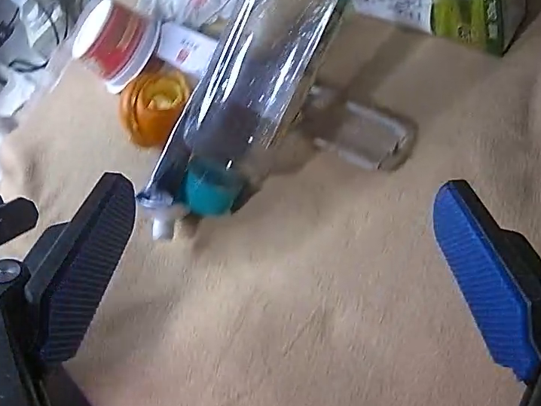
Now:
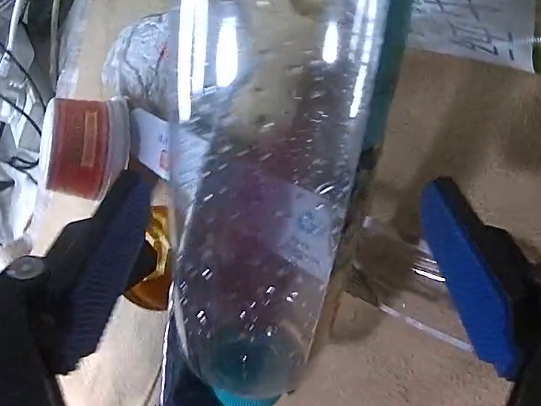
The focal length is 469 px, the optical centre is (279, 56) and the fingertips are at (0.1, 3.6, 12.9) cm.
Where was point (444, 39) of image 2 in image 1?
[385, 6]
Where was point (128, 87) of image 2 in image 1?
[161, 11]
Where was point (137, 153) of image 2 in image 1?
[158, 50]
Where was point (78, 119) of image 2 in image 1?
[125, 17]
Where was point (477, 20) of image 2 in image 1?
out of view
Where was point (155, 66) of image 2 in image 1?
[187, 2]
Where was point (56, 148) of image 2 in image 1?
[102, 30]
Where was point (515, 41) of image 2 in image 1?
[422, 4]
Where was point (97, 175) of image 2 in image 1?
[126, 55]
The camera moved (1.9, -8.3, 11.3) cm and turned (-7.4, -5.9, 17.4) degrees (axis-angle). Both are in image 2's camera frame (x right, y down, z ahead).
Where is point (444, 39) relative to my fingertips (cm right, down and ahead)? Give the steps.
Match in image 1: (385, 6)
Lens distortion: small
Without the rotation = (385, 6) rotated by (7.4, 5.9, -17.4) degrees = (409, -97)
Shift in y = -97 - 39 = -136 px
Pixels from centre = -97 - 56 = -153 px
Depth = (focal length * move down - pixels from centre * move ahead) / shift = (469 * (-8.3) - (-153) * 11.3) / (-136) = (-3892.7 - (-1728.9)) / (-136) = -2163.8 / (-136) = 15.9 cm
Right of the camera: about 5.8 cm
Down from the camera: about -0.6 cm
Offset = (right, down, depth) - fingertips = (5.8, -0.6, 15.9) - (0.1, 3.6, 12.9) = (5.7, -4.2, 3.0) cm
Between the fingers? no
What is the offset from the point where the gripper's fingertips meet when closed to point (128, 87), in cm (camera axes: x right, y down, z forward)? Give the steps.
Match in image 1: (161, 11)
Lens distortion: small
Without the rotation = (161, 11) rotated by (7.4, 5.9, -17.4) degrees = (192, -18)
Shift in y = -18 - 87 = -105 px
Pixels from centre = -18 - 56 = -74 px
Depth = (focal length * move down - pixels from centre * move ahead) / shift = (469 * (-8.3) - (-74) * 11.3) / (-105) = (-3892.7 - (-836.2)) / (-105) = -3056.5 / (-105) = 29.1 cm
Right of the camera: about -9.7 cm
Down from the camera: about 1.9 cm
Offset = (right, down, depth) - fingertips = (-9.7, 1.9, 29.1) - (0.1, 3.6, 12.9) = (-9.8, -1.7, 16.2) cm
Between the fingers? no
